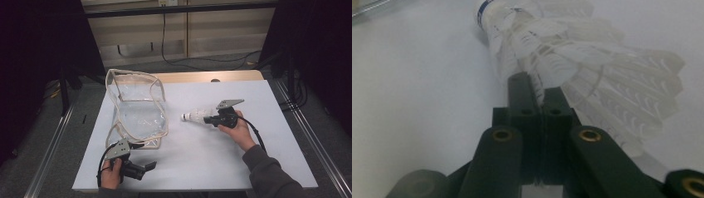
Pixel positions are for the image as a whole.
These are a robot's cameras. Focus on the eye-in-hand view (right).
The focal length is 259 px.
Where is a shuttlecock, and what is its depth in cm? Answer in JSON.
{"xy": [576, 61], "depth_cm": 11.3}
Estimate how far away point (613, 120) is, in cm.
11.3
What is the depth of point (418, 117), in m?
0.151
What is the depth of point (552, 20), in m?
0.138
